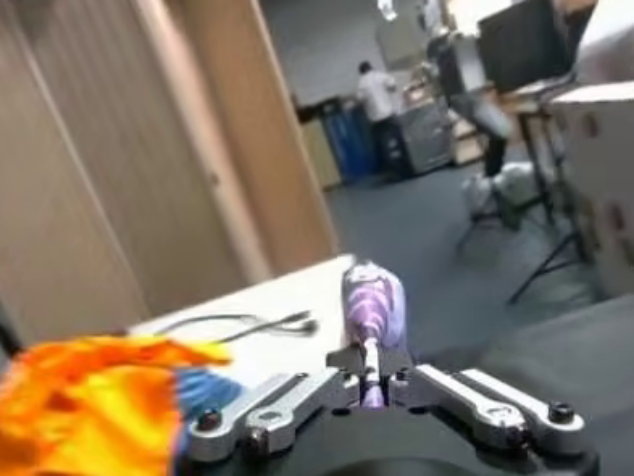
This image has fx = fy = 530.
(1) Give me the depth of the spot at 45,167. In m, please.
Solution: Around 2.00 meters
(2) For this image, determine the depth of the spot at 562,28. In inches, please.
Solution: Around 77 inches
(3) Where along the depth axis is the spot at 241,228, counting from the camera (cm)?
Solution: Around 200 centimeters
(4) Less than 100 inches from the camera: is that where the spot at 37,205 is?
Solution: Yep
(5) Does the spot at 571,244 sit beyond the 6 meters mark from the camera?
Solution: Nope
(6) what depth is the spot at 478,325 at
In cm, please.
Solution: Around 239 centimeters
